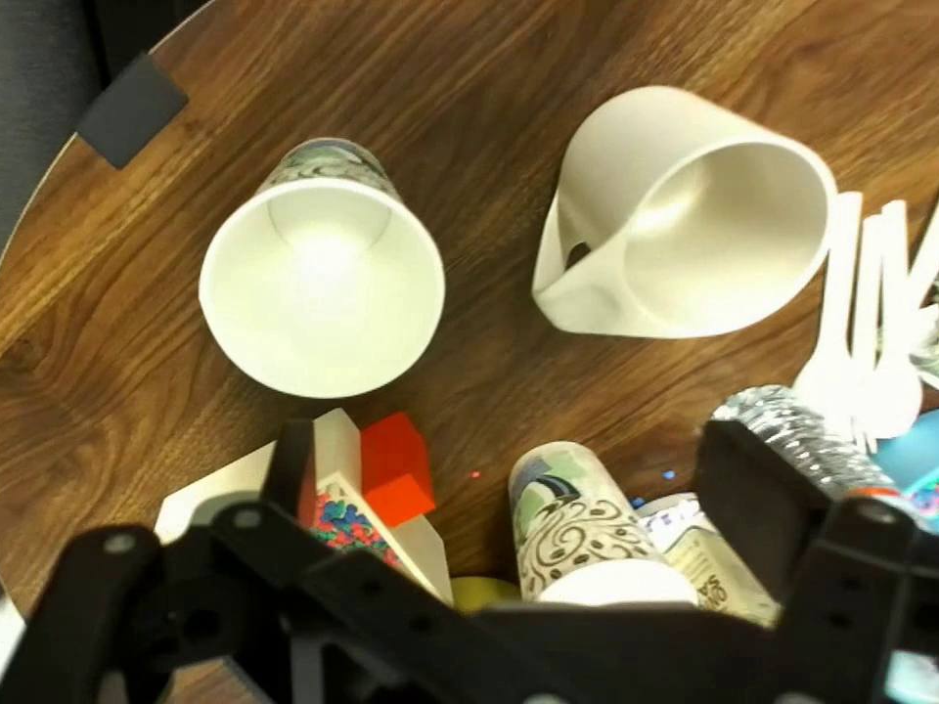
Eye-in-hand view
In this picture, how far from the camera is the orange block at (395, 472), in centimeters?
Depth: 39.0 centimeters.
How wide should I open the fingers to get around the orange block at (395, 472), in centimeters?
About 3.8 centimeters across.
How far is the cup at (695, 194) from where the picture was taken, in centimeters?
Somewhere near 33.4 centimeters.
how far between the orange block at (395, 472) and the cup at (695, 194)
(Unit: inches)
Best guess: 8.0 inches.
